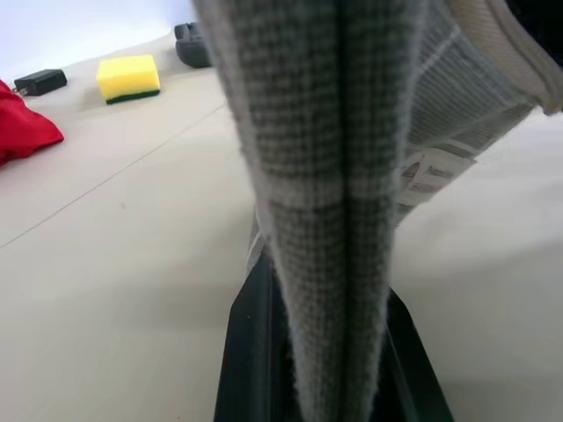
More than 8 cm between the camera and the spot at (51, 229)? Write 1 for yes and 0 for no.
1
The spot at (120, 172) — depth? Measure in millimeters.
243 mm
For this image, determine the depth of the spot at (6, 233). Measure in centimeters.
19.6 cm
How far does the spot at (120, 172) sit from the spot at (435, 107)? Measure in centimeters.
22.4 cm
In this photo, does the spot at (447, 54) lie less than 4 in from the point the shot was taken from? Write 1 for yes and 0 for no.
1
